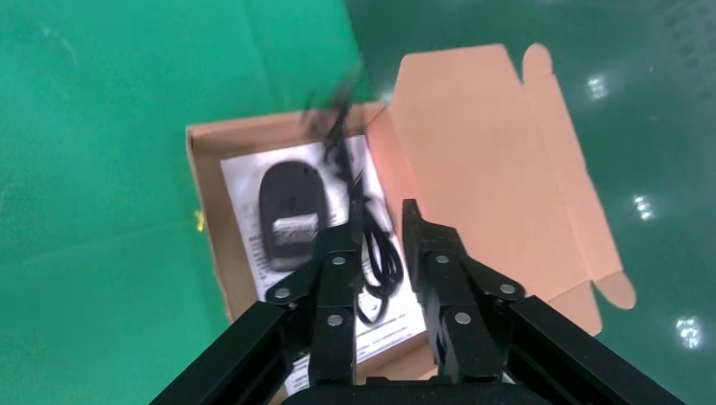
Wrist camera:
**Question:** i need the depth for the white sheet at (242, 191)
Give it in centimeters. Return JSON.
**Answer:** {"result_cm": 33.1}

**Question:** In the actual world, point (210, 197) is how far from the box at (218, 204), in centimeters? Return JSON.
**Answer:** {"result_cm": 0.9}

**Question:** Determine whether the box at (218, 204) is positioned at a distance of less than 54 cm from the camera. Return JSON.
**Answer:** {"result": true}

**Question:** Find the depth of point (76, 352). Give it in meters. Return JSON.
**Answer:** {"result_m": 0.261}

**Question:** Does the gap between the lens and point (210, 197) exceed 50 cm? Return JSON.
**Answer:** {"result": false}

